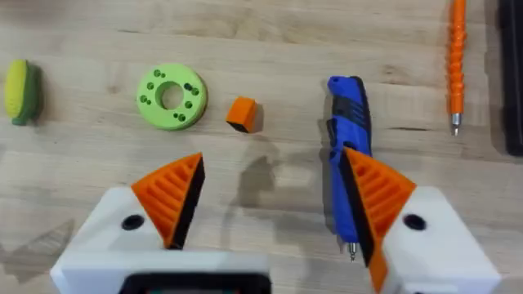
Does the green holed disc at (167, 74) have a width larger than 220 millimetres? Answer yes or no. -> no
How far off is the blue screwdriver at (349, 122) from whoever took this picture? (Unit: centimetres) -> About 36.3 centimetres from the camera.
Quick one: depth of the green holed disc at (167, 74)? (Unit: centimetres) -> About 39.4 centimetres.
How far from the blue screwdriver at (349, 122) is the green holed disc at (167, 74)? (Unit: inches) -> Somewhere around 9.5 inches.
